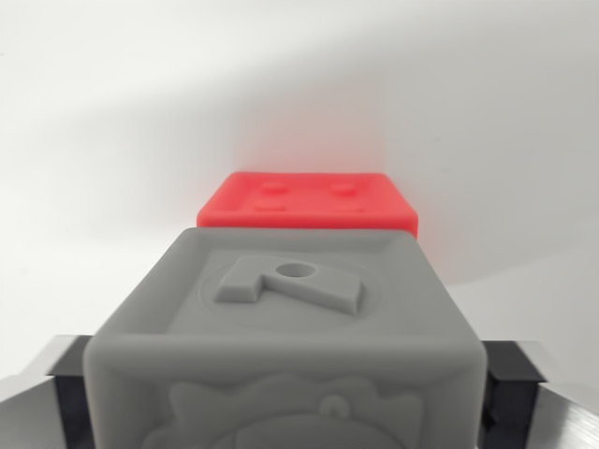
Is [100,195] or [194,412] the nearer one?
[194,412]

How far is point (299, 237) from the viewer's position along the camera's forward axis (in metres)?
0.11

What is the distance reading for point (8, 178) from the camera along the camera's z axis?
0.546ft

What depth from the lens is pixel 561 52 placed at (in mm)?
151

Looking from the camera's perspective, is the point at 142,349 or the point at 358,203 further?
the point at 358,203

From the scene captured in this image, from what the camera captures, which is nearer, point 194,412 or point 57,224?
point 194,412

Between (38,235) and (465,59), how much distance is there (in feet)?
0.52

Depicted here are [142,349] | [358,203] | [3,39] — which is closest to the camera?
[142,349]

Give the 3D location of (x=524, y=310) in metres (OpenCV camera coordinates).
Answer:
(0.081, 0.031, 0.178)

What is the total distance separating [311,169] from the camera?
0.535 feet

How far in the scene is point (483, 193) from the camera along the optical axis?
0.540ft

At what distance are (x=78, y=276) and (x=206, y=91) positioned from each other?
84 mm

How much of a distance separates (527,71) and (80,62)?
5.65 inches

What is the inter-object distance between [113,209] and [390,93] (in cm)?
10.4

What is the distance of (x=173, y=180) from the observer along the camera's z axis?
0.542 feet

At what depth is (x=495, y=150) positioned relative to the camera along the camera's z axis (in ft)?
0.53

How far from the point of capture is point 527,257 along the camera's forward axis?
0.17 m

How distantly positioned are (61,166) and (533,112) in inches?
6.29

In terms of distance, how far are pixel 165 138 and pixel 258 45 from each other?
0.04 meters

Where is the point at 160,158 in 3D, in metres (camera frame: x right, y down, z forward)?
(-0.050, -0.023, 0.163)

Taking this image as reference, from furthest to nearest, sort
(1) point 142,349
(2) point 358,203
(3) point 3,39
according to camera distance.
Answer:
(3) point 3,39, (2) point 358,203, (1) point 142,349

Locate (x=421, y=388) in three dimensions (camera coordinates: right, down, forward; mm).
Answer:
(17, 24, 70)

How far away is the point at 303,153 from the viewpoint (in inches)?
6.36
